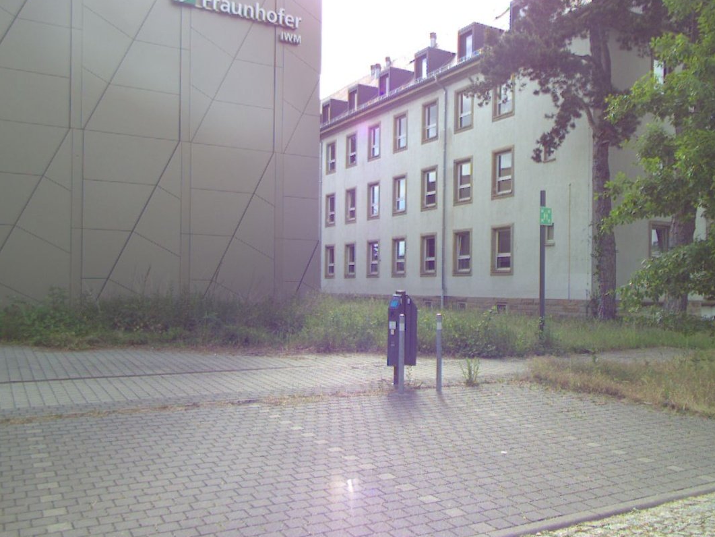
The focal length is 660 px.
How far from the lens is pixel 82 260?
17.1m

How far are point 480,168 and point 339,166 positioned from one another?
48.9ft

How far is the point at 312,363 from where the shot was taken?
37.8ft

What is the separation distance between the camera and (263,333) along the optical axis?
1433cm

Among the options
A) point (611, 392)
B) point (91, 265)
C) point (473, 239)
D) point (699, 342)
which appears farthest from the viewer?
point (473, 239)

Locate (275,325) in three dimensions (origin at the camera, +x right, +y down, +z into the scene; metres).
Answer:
(-1.85, 1.25, 15.03)

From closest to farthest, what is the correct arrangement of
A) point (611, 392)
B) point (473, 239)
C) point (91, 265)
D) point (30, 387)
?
1. point (30, 387)
2. point (611, 392)
3. point (91, 265)
4. point (473, 239)

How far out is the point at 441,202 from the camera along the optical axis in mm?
34489

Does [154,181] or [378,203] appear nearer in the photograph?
[154,181]

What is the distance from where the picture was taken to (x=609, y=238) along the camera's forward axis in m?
26.6

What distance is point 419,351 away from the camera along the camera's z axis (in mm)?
13551

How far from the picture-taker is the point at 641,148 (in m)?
12.2

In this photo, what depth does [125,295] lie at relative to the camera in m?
15.4

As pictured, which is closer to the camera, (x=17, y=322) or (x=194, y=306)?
(x=17, y=322)

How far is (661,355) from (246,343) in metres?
8.30

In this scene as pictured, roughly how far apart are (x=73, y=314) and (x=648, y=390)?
11.5 m

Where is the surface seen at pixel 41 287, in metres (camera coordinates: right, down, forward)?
(-7.80, 0.45, 16.56)

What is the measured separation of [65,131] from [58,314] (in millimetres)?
4892

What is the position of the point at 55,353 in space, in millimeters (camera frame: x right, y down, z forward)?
(-5289, 1438, 11736)

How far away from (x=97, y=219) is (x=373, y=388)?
10.8 metres

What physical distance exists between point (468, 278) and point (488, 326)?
60.3 feet

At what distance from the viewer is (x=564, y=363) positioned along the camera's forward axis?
11.0 meters

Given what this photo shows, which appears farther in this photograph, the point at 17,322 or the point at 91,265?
the point at 91,265
